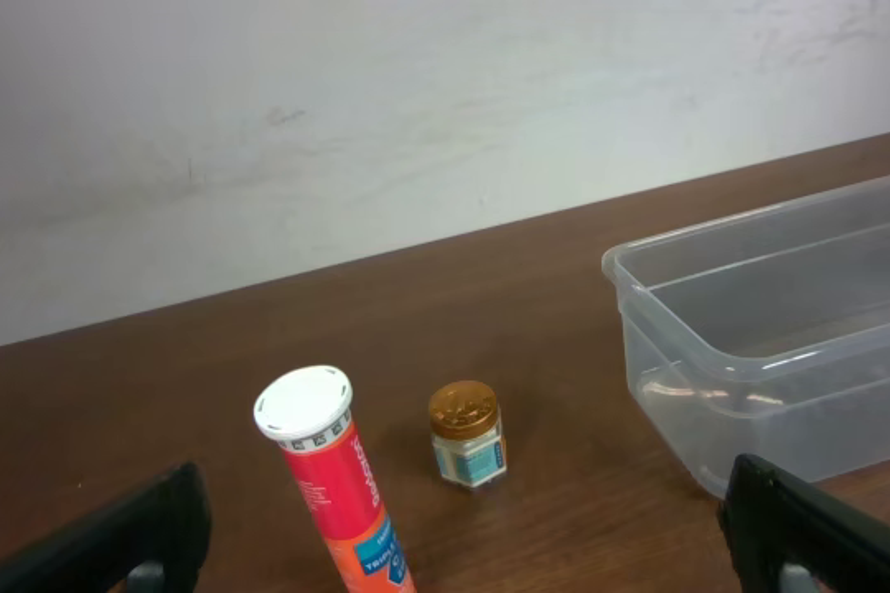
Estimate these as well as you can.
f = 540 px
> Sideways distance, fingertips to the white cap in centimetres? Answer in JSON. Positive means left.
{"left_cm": 5.4}
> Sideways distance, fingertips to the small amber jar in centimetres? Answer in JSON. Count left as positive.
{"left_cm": 0.4}
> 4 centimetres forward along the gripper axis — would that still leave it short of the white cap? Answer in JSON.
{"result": true}
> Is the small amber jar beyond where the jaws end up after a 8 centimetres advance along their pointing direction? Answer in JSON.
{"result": true}
